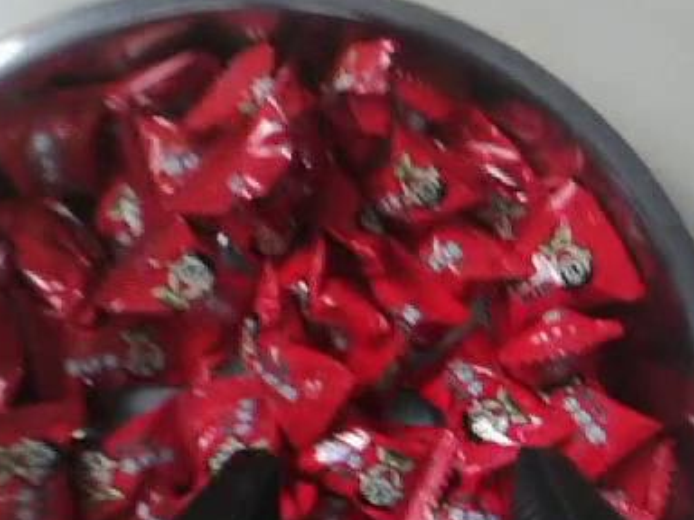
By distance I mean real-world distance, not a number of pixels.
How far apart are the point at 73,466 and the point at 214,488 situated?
0.137 metres

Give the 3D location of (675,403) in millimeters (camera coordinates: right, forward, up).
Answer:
(81, 216, -36)

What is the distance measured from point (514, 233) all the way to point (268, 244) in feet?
0.211

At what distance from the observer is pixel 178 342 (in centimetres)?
24.0

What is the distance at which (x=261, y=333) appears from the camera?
0.221m

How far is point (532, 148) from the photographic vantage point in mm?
237

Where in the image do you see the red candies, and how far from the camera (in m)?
[188,278], 0.230 m

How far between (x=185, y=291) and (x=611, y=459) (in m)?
0.114

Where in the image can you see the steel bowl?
[678,266]

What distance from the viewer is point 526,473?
10.7cm

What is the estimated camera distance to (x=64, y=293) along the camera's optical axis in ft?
0.749

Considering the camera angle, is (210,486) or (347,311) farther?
(347,311)

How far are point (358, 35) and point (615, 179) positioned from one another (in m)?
0.076

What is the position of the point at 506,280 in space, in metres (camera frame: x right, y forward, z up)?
(0.042, 0.232, -0.005)

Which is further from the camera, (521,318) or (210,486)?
(521,318)

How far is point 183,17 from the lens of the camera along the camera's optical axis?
0.233 metres

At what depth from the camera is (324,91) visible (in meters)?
0.224

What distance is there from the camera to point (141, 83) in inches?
9.32
